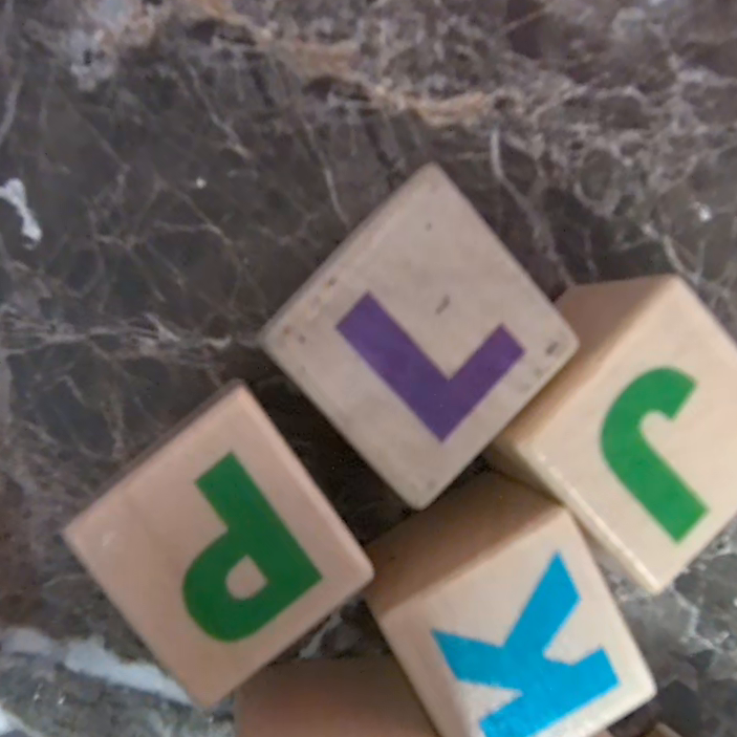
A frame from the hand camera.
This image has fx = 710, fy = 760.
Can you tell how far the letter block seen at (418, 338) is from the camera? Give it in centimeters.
8.8 cm

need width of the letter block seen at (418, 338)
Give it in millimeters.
30 mm

